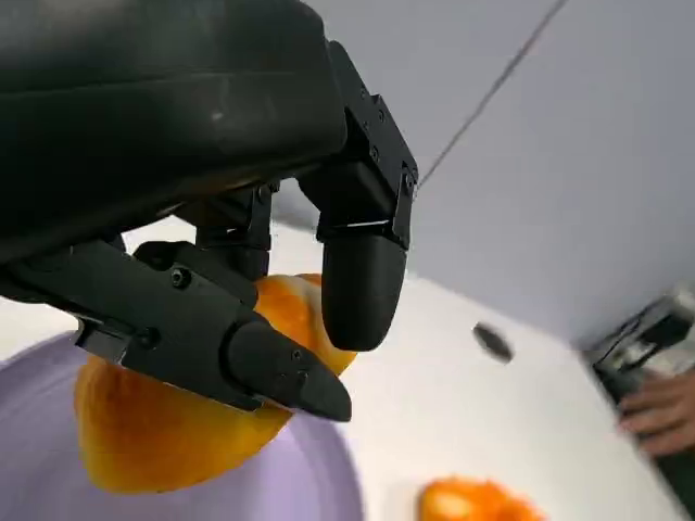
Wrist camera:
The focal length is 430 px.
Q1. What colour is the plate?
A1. Light purple.

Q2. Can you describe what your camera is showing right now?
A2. My black gripper fingers are around a yellow-orange, bread-like object over a purple plate on a white table, with another orange object nearby and a person's hand at the right edge.

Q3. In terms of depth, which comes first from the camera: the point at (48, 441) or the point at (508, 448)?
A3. point at (48, 441)

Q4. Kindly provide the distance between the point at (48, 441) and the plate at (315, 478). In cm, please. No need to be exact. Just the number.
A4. 13

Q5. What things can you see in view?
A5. I can see black gripper fingers, a yellow-orange bread-like object, a plate, another orange object, a white table, a small dark oval and a person's hand.

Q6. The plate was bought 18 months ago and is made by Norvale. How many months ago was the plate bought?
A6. The plate was bought 18 months ago.

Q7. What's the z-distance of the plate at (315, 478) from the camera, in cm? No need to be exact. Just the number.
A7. 24

